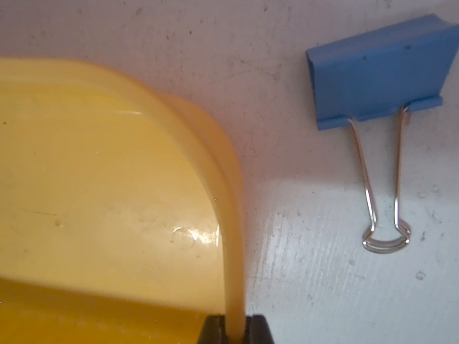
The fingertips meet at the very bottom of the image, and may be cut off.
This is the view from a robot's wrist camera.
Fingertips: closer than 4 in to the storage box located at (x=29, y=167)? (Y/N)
N
